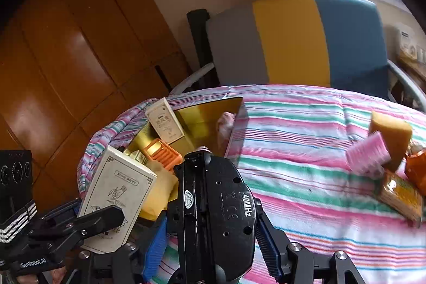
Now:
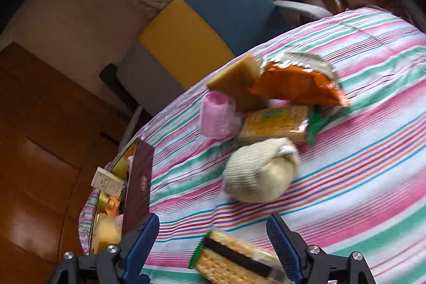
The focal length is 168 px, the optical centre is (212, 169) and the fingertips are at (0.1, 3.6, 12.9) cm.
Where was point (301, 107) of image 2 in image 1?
[421, 194]
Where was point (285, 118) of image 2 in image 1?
[412, 196]
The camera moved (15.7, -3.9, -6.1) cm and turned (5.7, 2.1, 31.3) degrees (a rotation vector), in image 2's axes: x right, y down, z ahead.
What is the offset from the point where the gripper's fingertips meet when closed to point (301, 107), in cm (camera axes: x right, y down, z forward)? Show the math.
In image 1: (421, 194)
Lens distortion: too large to triangulate
Depth by eye ≈ 16.0 cm
Right of the camera ≈ 10.0 cm
Down from the camera ≈ -6.9 cm
Offset = (right, down, depth) - fingertips = (10.0, -6.9, 16.0) - (0.1, 3.6, 12.9) = (9.9, -10.5, 3.1) cm
Between the fingers? no
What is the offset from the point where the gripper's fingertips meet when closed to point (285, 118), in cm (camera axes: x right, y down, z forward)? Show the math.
In image 1: (412, 196)
Lens distortion: too large to triangulate
Depth by eye ≈ 16.8 cm
Right of the camera ≈ 8.1 cm
Down from the camera ≈ -5.6 cm
Offset = (right, down, depth) - fingertips = (8.1, -5.6, 16.8) - (0.1, 3.6, 12.9) = (8.0, -9.2, 3.9) cm
Between the fingers? no
